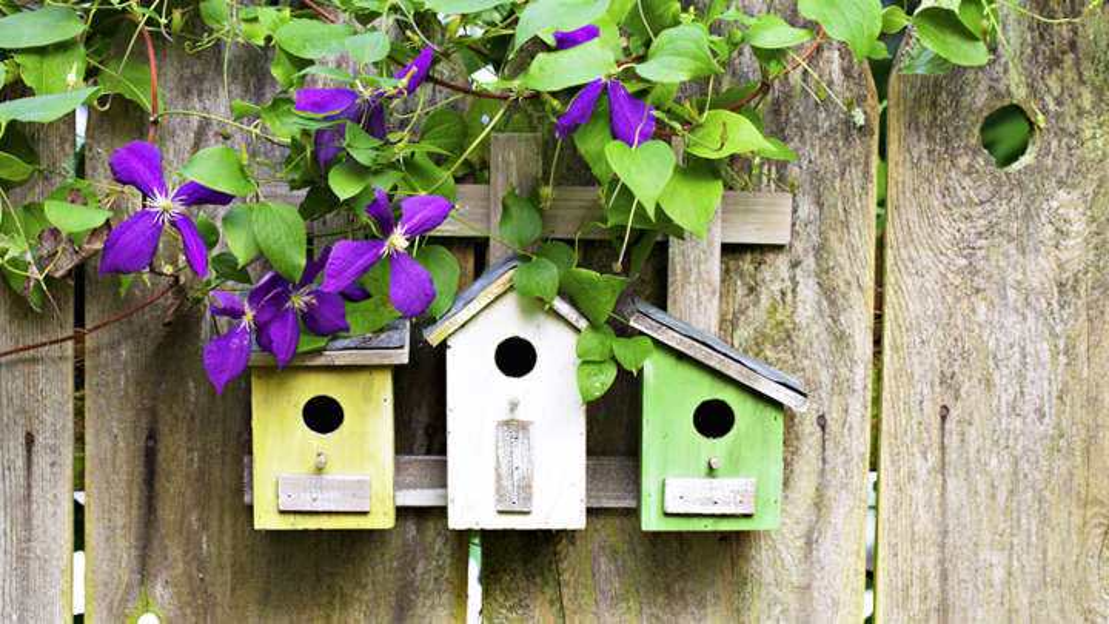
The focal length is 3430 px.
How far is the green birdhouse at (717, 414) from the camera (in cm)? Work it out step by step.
Edges: (641, 300), (643, 531)
Actual size ≈ 17.1 cm
Size in the image = √((643 - 641)² + (531 - 300)²) = 231 px
Depth = focal length × actual size / size in the image = 3430 × 17.1 / 231 = 253.9 cm
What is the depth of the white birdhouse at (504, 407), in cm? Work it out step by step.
Edges: (512, 253), (511, 529)
Actual size ≈ 20.4 cm
Size in the image = √((512 - 511)² + (529 - 253)²) = 276 px
Depth = focal length × actual size / size in the image = 3430 × 20.4 / 276 = 253.5 cm
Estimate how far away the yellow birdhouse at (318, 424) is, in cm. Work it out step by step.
Edges: (335, 339), (335, 530)
Actual size ≈ 14.1 cm
Size in the image = 530 - 339 = 191 px
Depth = focal length × actual size / size in the image = 3430 × 14.1 / 191 = 253.2 cm
